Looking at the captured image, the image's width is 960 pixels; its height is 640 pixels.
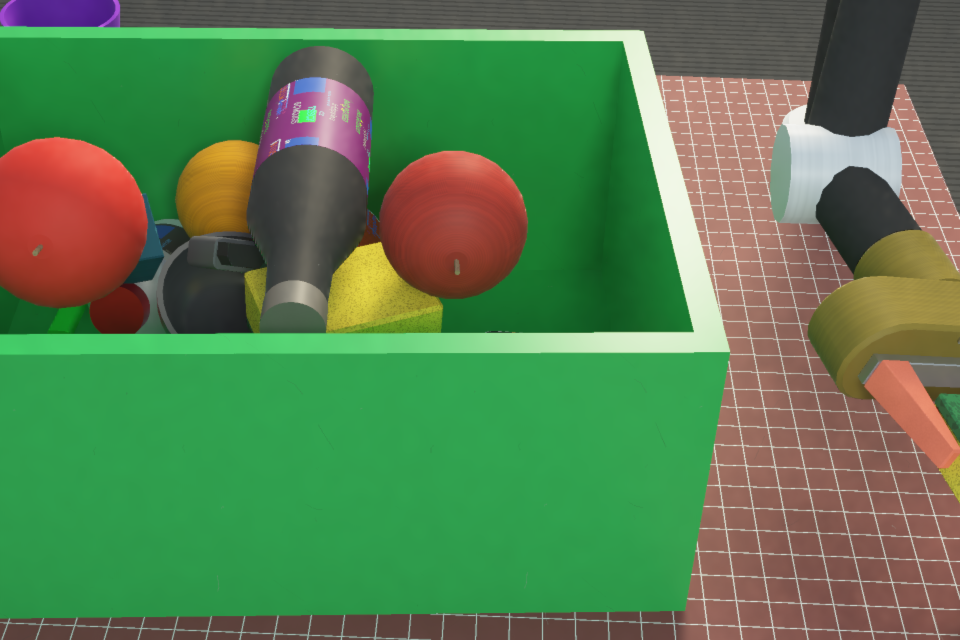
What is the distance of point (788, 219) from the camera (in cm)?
77.8

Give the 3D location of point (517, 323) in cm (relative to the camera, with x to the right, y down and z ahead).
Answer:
(2.4, 0.2, 89.1)

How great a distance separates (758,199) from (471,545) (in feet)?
1.433

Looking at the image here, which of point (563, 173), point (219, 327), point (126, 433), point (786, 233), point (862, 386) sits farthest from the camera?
point (786, 233)

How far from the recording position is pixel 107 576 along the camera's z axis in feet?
2.250

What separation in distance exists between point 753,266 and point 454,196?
13.32 inches

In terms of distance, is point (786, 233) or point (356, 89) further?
point (786, 233)

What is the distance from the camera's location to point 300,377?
0.611 meters

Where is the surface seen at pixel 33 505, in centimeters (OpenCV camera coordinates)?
(-20.6, 8.6, 65.4)

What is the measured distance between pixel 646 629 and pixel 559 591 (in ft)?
0.157

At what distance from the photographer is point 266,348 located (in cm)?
60.5

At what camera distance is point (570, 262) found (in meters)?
0.934

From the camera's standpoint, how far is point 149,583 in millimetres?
690

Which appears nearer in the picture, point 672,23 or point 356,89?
point 356,89

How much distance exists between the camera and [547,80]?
849 millimetres

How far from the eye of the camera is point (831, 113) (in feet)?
2.529

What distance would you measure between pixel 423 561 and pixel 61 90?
0.370 meters
